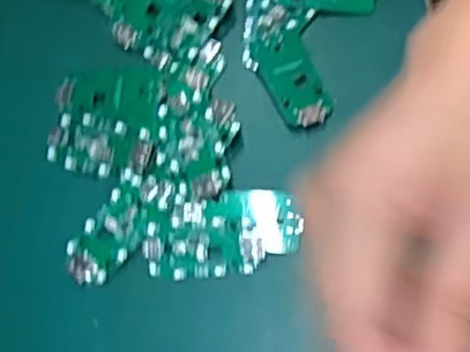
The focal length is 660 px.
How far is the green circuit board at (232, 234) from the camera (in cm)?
35.8
